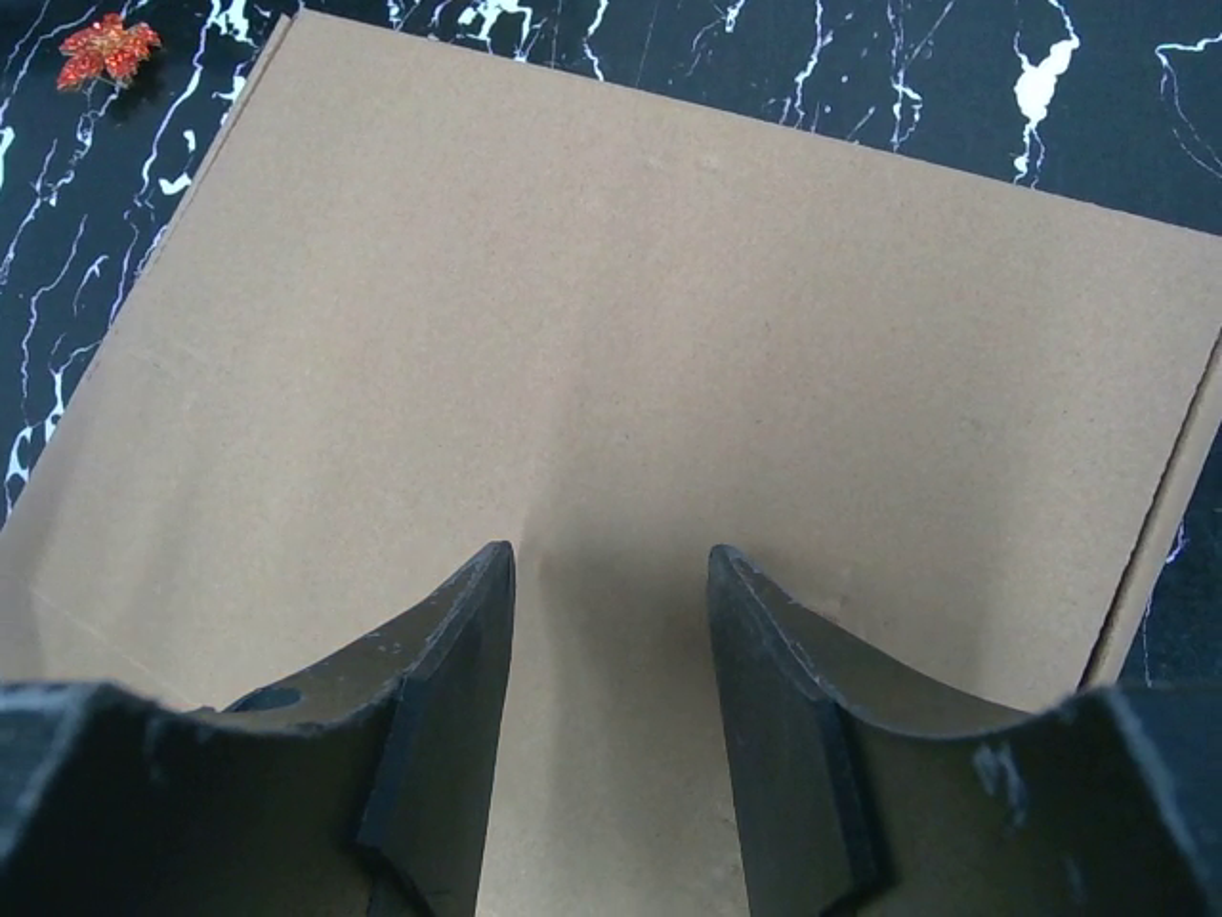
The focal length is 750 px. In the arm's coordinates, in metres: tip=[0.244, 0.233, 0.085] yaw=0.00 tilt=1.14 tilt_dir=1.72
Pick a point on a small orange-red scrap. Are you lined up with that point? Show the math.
Small orange-red scrap: at (107, 48)
Where the gripper would land if lowered vertically: (623, 569)
Error right in the image ~ -0.247 m
Error up in the image ~ 0.240 m
Image right, in the arm's axes = (cos(yaw), sin(yaw)) = (cos(0.00), sin(0.00)) = (1.000, 0.000)
Image up, in the arm's axes = (-sin(yaw), cos(yaw)) = (0.000, 1.000)
Move = error right * image right + error up * image up = -0.247 * (1.000, 0.000) + 0.240 * (0.000, 1.000) = (-0.247, 0.240) m
New position = tip + move = (0.244, 0.233) + (-0.247, 0.240) = (-0.003, 0.473) m
Length of the move = sqrt((-0.247)**2 + 0.240**2) = 0.344 m
Lined up (within 0.02 m)? 0.344 >= 0.02, so no
